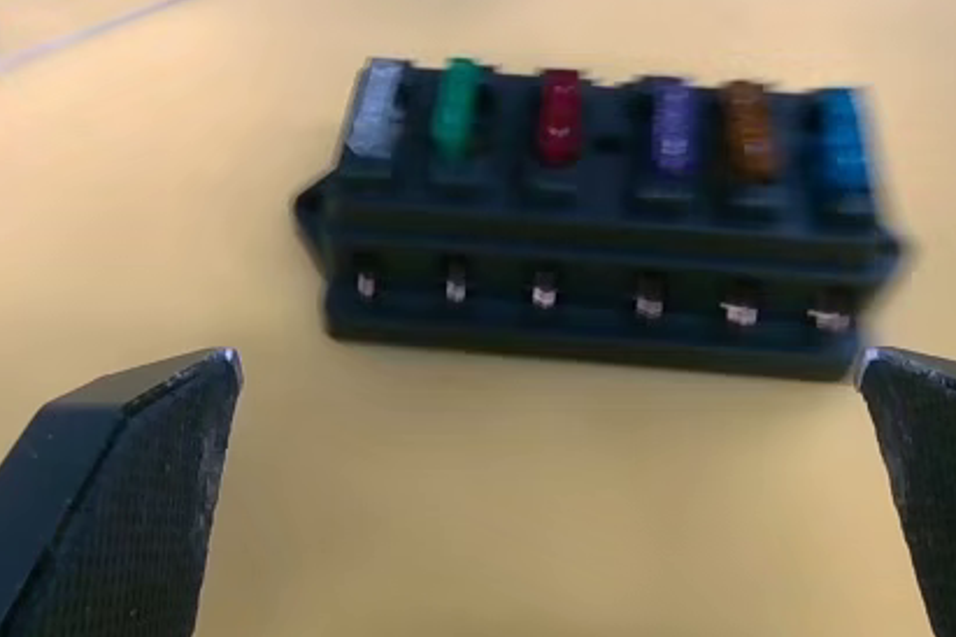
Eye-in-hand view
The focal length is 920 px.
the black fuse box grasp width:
5 centimeters
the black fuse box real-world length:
11 centimeters
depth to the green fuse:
15 centimeters
